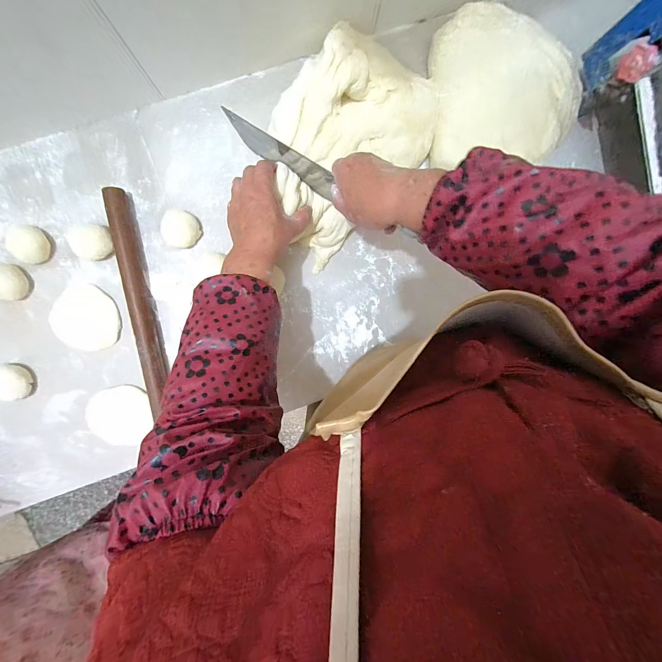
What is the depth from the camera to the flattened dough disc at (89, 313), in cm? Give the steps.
Edges: (48, 319), (121, 319)
True size parallel to the image plane ≈ 11.4 cm
Size in pixels = 121 - 48 = 73 px
Focal length ≈ 290 px
Depth = focal length * true size / size in pixels = 290 * 11.4 / 73 = 45.3 cm
